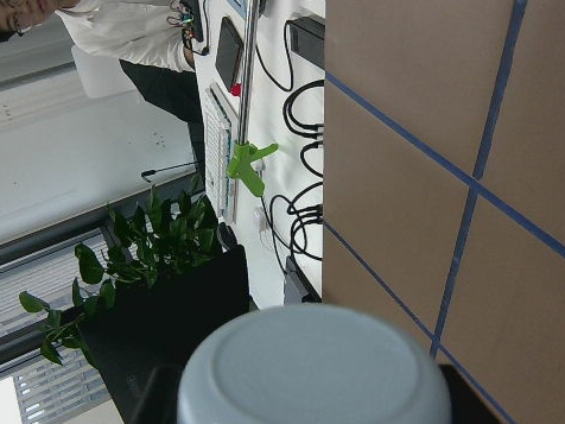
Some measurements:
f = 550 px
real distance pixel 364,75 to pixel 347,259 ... 301 millimeters
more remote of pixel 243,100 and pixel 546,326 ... pixel 243,100
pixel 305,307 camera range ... 144 millimeters
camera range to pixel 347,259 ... 785 millimeters
